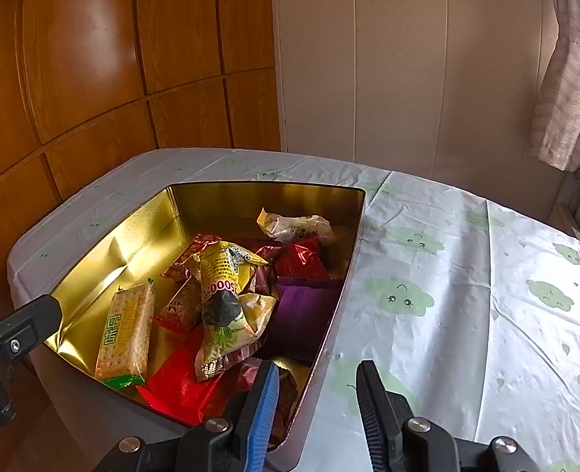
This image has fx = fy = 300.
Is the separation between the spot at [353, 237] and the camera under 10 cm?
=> no
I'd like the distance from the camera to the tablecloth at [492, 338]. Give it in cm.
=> 19.8 cm
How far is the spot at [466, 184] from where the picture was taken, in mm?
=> 1165 mm
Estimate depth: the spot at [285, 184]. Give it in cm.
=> 34.4 cm
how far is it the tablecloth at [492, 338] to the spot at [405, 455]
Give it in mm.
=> 202 mm
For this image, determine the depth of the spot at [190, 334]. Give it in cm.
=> 21.6 cm
